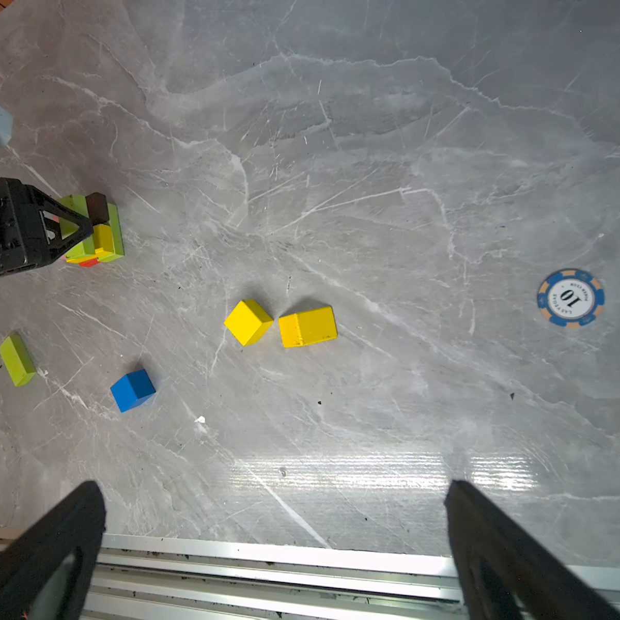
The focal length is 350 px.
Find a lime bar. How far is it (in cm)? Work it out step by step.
Pixel: (17, 359)
Edge pixels: (6, 337), (27, 384)
Size in the image = √((27 - 6)² + (384 - 337)²) = 51 px
True size ≈ 6.7 cm
Depth = focal length · true size / size in the image = 350 · 6.7 / 51 = 46.0 cm
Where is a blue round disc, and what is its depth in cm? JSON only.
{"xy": [570, 297], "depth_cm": 25.9}
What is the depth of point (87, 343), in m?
0.443
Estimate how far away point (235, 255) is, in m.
0.365
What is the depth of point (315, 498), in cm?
33.2
